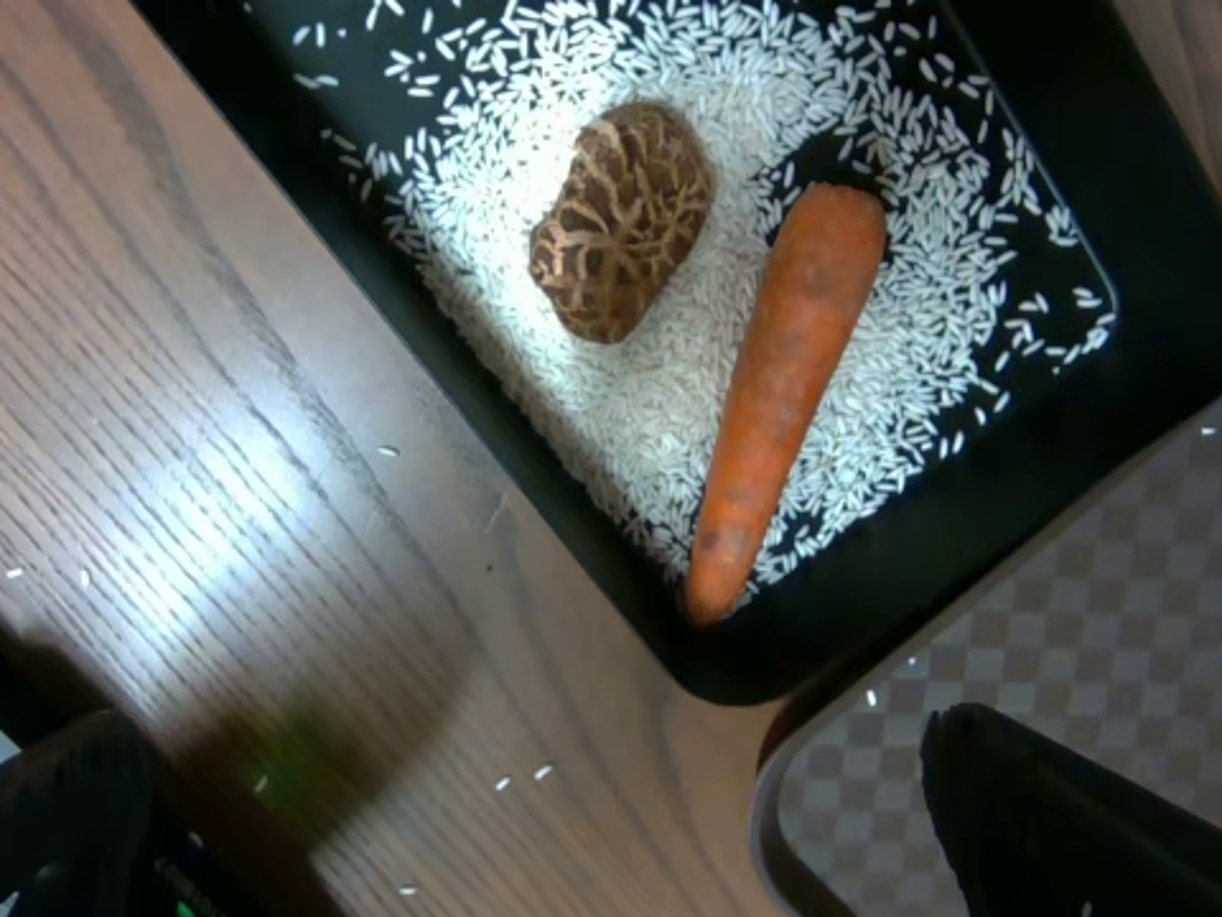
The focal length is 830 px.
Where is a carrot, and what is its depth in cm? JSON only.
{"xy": [828, 245], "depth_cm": 22.1}
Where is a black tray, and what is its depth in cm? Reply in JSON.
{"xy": [823, 622], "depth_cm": 26.2}
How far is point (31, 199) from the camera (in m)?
0.242
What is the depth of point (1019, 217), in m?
0.246
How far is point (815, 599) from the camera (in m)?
0.267
